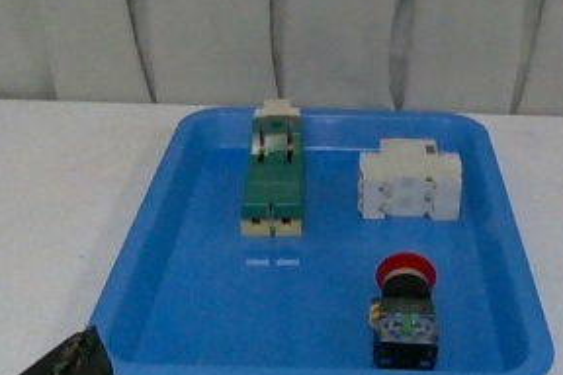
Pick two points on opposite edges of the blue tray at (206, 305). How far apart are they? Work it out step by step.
True size ≈ 26.0 cm
Opposite edges: (123, 247), (524, 255)
Size in the image = sqrt((524 - 123)^2 + (255 - 247)^2) = 401 px
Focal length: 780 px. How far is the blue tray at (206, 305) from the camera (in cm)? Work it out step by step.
Distance from the camera = focal length * true size / size in the image = 780 * 26.0 / 401 = 50.6 cm
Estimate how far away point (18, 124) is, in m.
0.72
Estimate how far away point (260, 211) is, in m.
0.56
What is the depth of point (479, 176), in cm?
59.7
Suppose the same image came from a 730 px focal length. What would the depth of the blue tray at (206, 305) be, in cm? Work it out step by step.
Distance from the camera = focal length * true size / size in the image = 730 * 26.0 / 401 = 47.3 cm
